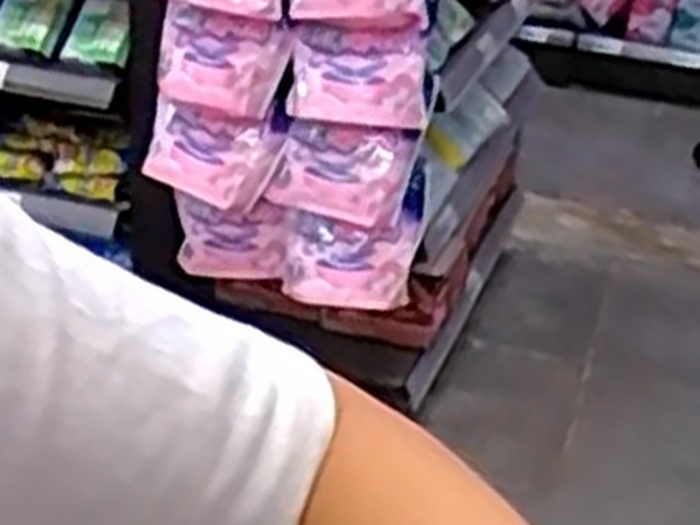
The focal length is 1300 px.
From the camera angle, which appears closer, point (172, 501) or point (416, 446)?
point (172, 501)

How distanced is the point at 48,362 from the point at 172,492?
0.045 metres

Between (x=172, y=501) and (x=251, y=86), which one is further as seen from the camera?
(x=251, y=86)

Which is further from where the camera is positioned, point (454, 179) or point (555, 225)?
point (555, 225)

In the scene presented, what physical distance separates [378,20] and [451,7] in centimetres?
24.3

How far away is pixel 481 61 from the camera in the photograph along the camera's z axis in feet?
7.059

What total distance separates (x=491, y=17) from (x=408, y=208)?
435mm

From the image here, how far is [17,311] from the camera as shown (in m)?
0.275

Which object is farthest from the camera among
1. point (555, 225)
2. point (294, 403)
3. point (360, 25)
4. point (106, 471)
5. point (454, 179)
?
point (555, 225)

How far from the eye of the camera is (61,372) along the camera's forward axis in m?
0.279

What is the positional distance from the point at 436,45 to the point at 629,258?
1.057 meters

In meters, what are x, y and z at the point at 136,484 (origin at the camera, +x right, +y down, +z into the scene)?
(-0.047, 0.049, 0.293)

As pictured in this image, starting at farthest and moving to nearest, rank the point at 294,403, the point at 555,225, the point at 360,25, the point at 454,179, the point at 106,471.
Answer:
the point at 555,225
the point at 454,179
the point at 360,25
the point at 294,403
the point at 106,471

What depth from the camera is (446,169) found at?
217.3 cm

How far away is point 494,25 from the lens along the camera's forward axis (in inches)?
85.43

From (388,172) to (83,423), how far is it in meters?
1.585

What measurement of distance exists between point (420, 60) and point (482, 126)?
43.4cm

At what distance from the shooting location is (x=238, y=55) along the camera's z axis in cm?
181.5

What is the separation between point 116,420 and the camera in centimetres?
28.6

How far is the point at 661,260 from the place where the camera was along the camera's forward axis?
2.730 metres

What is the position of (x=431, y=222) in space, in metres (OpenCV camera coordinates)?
(0.128, -0.063, 2.031)

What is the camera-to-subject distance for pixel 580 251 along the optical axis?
282.1cm

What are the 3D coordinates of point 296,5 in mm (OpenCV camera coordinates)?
(-73, -350, 1771)
